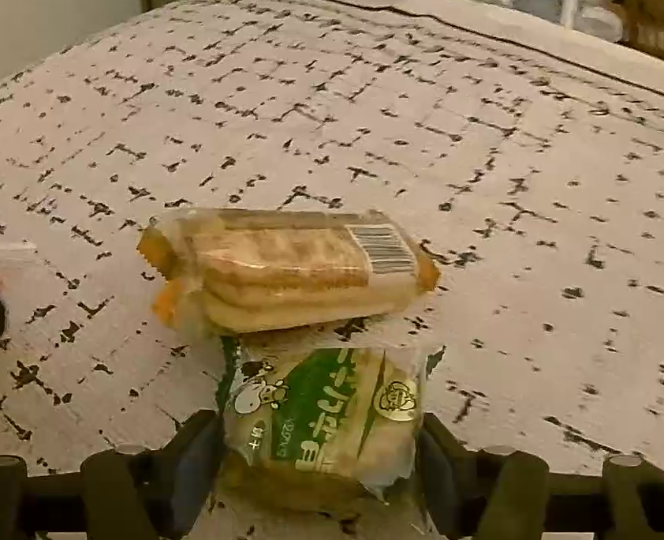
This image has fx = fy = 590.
what is distance of point (590, 455) to the camera
Answer in millimetres. Roughly is fine.
158 mm
what is distance of point (412, 140) to the camera
Answer in millimetres. Roughly is fine.
297 mm
what is distance of point (39, 395) to the camera
Answer in millimetres. Roughly is fine.
189 mm
